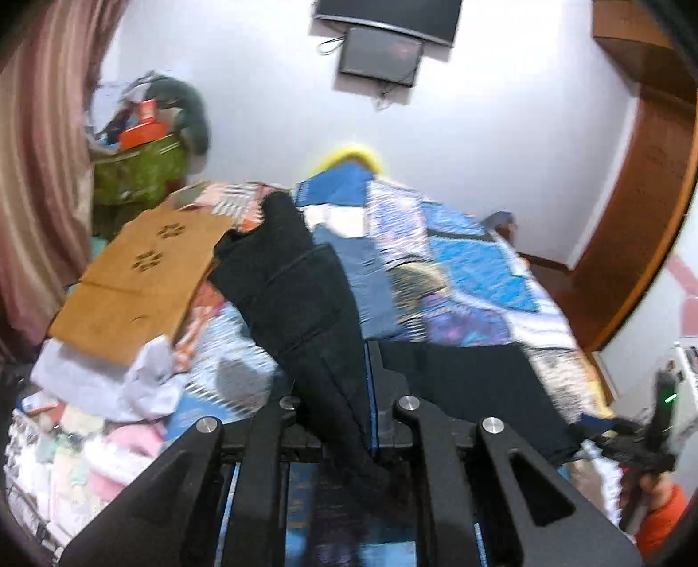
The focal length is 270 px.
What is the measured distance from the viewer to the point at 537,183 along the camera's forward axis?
59.62 inches

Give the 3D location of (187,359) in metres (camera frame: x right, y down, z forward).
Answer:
(-0.294, 0.139, 0.418)

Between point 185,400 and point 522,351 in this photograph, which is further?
point 522,351

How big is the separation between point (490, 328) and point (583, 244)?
2.363 metres

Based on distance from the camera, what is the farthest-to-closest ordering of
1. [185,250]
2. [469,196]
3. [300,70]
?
[469,196]
[300,70]
[185,250]

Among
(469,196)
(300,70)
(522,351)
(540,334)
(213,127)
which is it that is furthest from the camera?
(469,196)

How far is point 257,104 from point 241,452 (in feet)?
5.307

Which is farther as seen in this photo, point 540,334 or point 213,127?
point 213,127

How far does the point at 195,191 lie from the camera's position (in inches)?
33.94

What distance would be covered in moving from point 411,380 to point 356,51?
1.453 meters

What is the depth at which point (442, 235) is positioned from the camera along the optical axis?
2.379ft

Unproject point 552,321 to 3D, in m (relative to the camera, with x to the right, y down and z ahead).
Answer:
(0.479, 0.091, 0.507)

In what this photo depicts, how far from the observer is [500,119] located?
1254 millimetres

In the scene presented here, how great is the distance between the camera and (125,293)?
1.412 feet

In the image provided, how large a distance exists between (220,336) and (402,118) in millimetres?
1459

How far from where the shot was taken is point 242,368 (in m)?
0.330

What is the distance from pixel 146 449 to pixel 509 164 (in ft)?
6.847

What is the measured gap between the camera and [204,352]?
0.321m

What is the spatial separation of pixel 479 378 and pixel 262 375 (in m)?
0.281

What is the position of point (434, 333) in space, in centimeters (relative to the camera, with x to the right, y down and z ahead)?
(12.2, 7.2, 37.1)

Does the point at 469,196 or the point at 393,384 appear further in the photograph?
the point at 469,196

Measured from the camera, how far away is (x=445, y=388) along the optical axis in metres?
0.280

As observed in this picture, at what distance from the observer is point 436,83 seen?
1150mm
